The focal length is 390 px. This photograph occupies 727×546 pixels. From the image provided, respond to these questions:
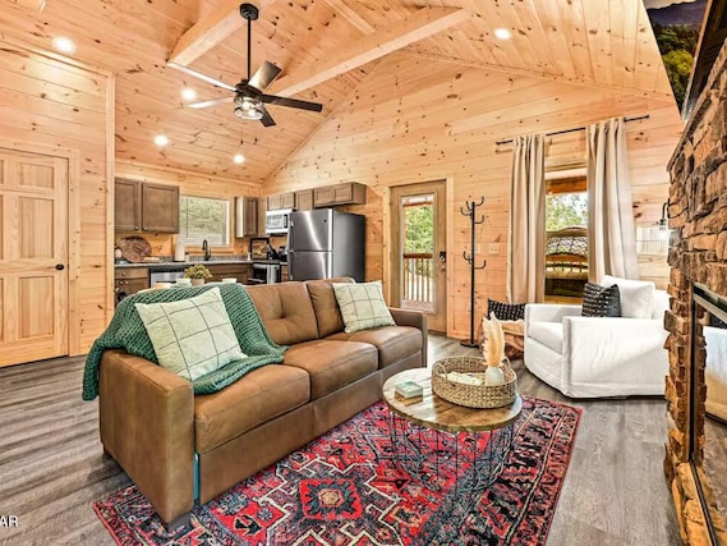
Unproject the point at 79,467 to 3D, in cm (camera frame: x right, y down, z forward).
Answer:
(-145, 99, 201)

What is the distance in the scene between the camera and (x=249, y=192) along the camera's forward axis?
721 centimetres

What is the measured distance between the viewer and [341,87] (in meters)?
5.72

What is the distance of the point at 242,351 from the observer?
234 cm

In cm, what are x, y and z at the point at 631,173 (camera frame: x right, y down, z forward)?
(255, -95, 365)

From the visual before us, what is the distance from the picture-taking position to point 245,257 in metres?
6.99

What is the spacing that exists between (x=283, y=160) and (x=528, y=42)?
4435 millimetres

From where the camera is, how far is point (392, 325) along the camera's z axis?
127 inches

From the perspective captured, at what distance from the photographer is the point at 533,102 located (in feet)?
13.8

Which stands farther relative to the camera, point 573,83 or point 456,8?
point 573,83

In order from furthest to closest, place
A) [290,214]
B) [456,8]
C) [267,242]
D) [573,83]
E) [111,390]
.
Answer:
[267,242] → [290,214] → [573,83] → [456,8] → [111,390]

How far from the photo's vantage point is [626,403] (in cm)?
279

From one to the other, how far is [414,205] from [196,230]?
12.3 ft

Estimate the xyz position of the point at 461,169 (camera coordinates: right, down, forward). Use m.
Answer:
(1.21, -1.27, 4.75)

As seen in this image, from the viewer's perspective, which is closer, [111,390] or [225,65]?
[111,390]

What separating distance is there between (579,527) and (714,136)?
1.50 meters

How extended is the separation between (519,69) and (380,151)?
2044 mm

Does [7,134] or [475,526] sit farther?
[7,134]

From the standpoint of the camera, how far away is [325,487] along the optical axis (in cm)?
182

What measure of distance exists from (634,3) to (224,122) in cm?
488

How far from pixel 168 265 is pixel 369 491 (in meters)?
4.62

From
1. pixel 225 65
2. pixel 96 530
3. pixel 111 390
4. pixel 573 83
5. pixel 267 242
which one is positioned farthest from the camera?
pixel 267 242

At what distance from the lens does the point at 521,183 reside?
4189 millimetres
